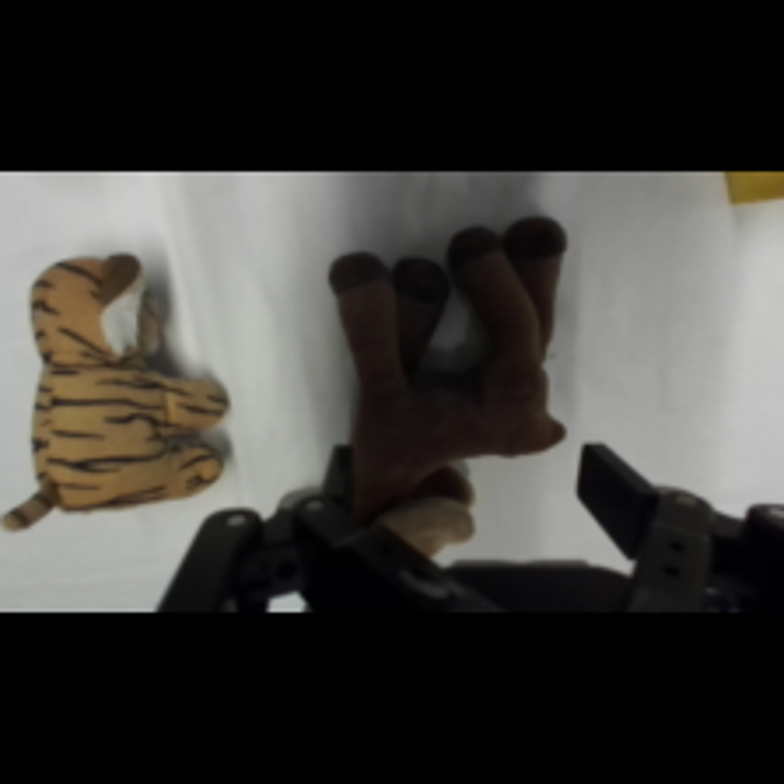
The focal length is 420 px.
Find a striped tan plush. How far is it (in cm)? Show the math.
Position in the image: (110, 400)
Opposite edges: (112, 507), (142, 267)
Size in pixels = √((142 - 112)² + (507 - 267)²) = 242 px
Real size ≈ 12.2 cm
Distance from the camera = focal length × real size / size in pixels = 420 × 12.2 / 242 = 21.2 cm
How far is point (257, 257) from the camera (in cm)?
23.9
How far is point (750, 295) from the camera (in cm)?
24.1
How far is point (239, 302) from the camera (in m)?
0.246
